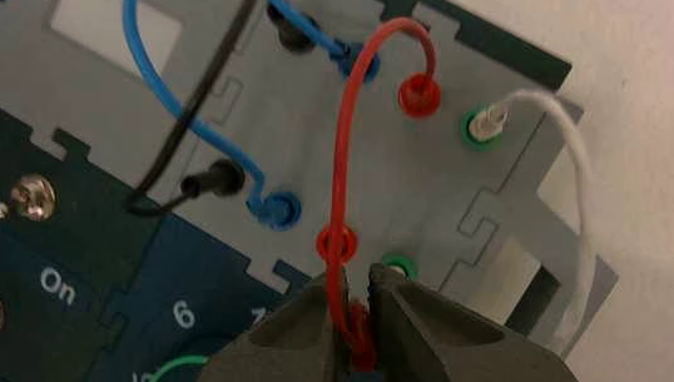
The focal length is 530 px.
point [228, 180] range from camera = 187 millimetres
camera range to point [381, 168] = 184 millimetres
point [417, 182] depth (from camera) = 182 millimetres
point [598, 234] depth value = 254 millimetres
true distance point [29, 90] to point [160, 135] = 58 millimetres
